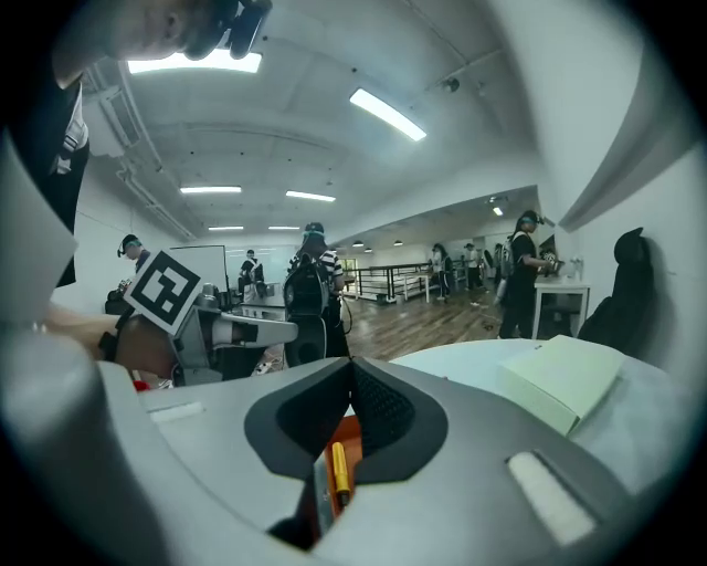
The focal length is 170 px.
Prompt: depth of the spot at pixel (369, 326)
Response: 2.76 meters

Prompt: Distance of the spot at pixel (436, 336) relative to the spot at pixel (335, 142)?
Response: 3.58 meters

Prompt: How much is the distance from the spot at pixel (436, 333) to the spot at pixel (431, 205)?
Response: 2.46 meters

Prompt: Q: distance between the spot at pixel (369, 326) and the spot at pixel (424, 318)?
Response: 0.99 meters

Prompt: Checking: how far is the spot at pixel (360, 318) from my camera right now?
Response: 3.18 meters

